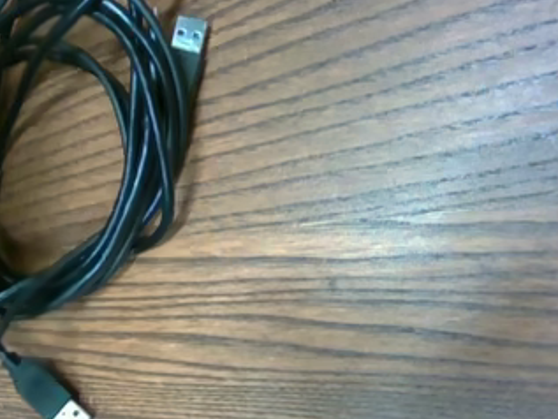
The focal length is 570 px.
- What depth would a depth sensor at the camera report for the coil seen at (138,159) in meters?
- 0.212m from the camera.
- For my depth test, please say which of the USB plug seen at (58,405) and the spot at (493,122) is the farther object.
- My answer is the USB plug seen at (58,405).
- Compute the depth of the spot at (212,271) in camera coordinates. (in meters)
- Its depth is about 0.220m.
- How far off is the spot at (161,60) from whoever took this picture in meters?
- It's about 0.213m away.
